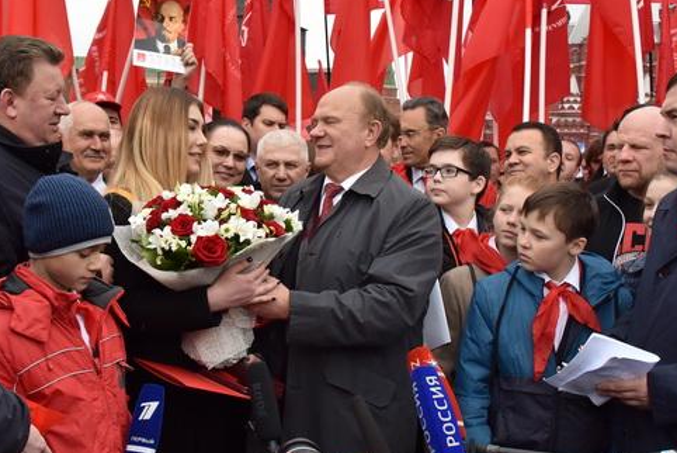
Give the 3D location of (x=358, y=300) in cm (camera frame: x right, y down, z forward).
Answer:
(8, 29, 380)

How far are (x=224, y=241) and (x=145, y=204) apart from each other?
630 millimetres

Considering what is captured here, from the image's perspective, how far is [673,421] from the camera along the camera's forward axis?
3537 mm

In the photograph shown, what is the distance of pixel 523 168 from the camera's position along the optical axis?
21.2 ft

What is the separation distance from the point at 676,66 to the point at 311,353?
28.6 feet

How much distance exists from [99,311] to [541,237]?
6.59ft

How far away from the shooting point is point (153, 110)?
468 centimetres

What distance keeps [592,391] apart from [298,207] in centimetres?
153

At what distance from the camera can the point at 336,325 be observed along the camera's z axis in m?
3.76

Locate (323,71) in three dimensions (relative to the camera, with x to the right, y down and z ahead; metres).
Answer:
(-0.20, -2.11, 13.30)

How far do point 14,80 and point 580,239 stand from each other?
8.26 feet

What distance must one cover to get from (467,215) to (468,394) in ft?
4.94

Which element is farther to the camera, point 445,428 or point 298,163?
point 298,163

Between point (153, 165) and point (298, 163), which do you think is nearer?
point (153, 165)

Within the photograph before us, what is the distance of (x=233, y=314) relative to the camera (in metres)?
3.83

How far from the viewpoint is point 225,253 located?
353 centimetres

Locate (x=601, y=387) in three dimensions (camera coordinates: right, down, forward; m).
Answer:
(0.99, 0.60, 3.72)

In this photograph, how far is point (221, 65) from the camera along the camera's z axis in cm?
1061

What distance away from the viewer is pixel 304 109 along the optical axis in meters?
12.0

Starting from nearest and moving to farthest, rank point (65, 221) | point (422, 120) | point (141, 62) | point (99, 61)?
point (65, 221)
point (422, 120)
point (141, 62)
point (99, 61)

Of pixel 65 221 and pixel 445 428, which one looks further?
pixel 65 221

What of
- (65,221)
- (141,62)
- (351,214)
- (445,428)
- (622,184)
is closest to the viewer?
(445,428)

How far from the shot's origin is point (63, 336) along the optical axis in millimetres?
3154
